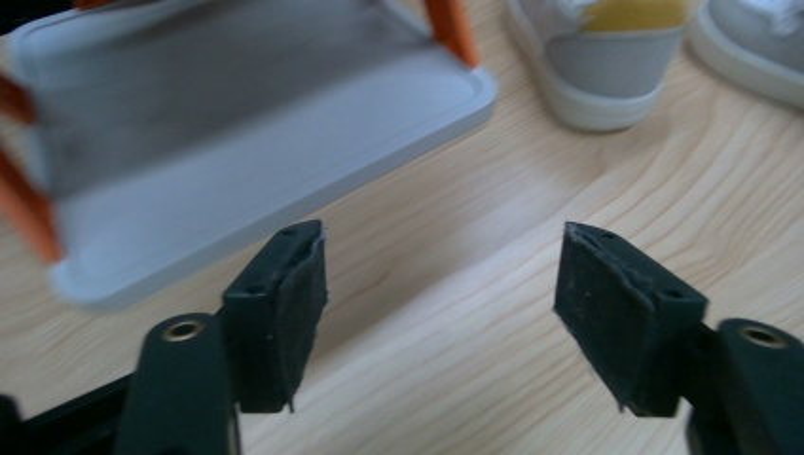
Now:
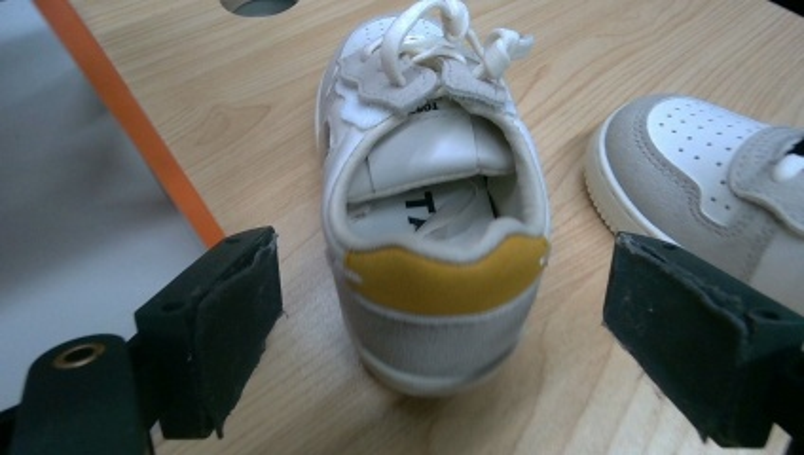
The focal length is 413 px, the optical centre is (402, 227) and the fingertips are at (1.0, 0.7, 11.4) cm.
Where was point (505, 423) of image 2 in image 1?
[647, 149]
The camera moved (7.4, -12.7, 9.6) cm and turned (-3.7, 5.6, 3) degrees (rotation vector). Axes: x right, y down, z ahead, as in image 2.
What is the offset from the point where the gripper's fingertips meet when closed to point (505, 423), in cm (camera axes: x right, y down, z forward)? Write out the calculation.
In image 1: (647, 149)
Lens distortion: small
Corrected for the turn = (647, 149) rotated by (3.7, -5.6, -3) degrees = (594, 114)
Parallax in y = 114 − 423 = -309 px
Pixels from centre = 114 − 227 = -113 px
Depth = (focal length × move down − pixels from centre × move ahead) ÷ parallax = (413 × (-12.7) − (-113) × 9.6) ÷ (-309) = (-5245.1 − (-1084.8)) ÷ (-309) = -4160.3 ÷ (-309) = 13.5 cm
Right of the camera = (x − centre x) × depth ÷ focal length = (505 − 402) × 13.5 ÷ 413 = 3.4 cm
Down from the camera = (y − centre y) × depth ÷ focal length = (423 − 227) × 13.5 ÷ 413 = 6.4 cm
From the fingertips = (right, down, depth) − fingertips = (3.4, 6.4, 13.5) − (1.0, 0.7, 11.4) = (2.4, 5.7, 2.1) cm
Is that point where the fingertips would close? no
